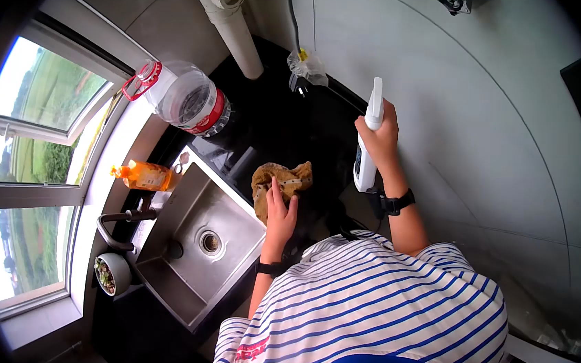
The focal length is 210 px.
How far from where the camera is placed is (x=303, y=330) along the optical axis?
19.3cm

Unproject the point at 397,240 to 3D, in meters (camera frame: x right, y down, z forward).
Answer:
(0.215, 0.116, 0.375)

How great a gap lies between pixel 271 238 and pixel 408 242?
11.37 inches

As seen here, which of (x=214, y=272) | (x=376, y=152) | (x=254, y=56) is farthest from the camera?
(x=214, y=272)

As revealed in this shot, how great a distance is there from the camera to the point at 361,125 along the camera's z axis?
1.202 feet

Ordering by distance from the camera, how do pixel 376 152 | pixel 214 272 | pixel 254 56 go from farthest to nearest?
pixel 214 272 > pixel 254 56 > pixel 376 152

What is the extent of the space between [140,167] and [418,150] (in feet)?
2.746

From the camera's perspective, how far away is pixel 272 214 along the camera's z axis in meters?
0.477

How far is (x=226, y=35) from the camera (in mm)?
462

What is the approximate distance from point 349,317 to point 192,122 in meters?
0.580

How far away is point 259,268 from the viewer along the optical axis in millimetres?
430

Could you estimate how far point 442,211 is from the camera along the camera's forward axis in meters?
0.588

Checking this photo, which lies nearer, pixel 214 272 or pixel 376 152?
pixel 376 152

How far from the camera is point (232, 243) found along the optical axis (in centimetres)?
84.7

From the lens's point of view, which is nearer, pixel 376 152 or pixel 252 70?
pixel 376 152

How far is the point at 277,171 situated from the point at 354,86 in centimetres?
33.7

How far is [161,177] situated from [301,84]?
549mm

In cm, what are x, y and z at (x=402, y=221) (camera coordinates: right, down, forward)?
(21.6, 7.4, 36.5)

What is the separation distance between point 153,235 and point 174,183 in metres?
0.265

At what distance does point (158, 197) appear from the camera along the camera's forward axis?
2.352ft

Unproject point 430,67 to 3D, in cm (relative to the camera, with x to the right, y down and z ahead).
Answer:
(34.2, -29.6, 38.6)

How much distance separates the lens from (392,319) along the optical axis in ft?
0.540
